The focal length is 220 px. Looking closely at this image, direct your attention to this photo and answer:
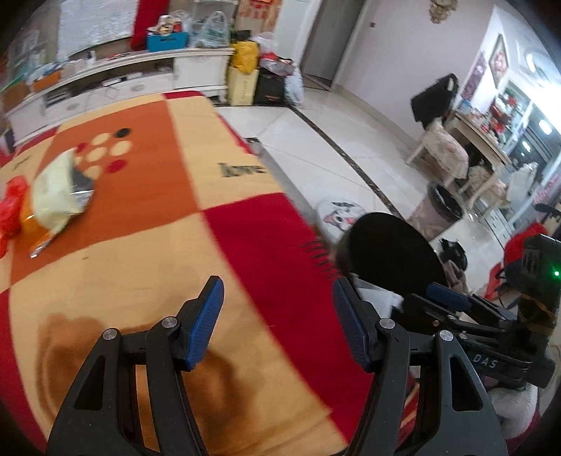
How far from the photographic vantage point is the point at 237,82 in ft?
4.495

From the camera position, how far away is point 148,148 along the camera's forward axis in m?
0.244

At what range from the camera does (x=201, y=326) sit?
0.263 ft

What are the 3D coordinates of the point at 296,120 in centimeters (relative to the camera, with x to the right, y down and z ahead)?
(14.9, -87.7, 159.0)

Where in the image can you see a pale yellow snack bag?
(58, 191)

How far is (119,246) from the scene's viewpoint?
0.515 ft

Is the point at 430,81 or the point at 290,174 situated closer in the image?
the point at 290,174

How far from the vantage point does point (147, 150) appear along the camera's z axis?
241 mm

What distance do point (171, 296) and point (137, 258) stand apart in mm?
47

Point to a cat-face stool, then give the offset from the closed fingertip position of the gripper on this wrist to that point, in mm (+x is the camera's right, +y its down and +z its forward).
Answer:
(338, 209), offset (228, -110, 650)

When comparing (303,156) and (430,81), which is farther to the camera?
(430,81)

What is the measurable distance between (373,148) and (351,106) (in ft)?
4.047

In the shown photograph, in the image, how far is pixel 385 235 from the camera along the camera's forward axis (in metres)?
0.327

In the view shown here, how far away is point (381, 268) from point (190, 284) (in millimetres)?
325

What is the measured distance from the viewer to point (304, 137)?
142.7cm

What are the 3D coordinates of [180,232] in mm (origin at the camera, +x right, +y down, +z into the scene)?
(-89, 3, 184)

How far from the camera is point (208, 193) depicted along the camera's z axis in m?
0.218

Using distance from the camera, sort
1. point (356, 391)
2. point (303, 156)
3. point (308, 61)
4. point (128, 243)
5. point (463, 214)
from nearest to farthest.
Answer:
1. point (356, 391)
2. point (128, 243)
3. point (463, 214)
4. point (303, 156)
5. point (308, 61)

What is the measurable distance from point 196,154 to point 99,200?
13.7 cm
